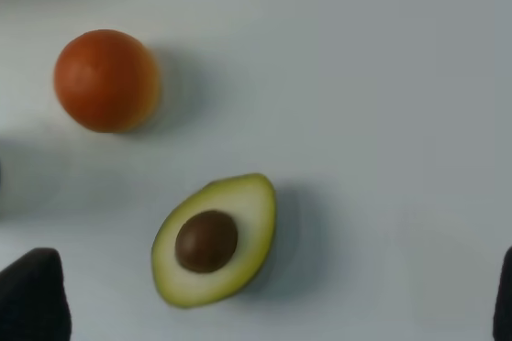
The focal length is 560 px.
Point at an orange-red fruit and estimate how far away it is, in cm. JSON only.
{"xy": [105, 80], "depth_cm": 33.4}
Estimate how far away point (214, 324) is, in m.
0.356
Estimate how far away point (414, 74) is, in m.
0.386
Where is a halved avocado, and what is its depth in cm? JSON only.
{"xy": [213, 240], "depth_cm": 31.9}
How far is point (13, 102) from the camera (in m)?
0.393
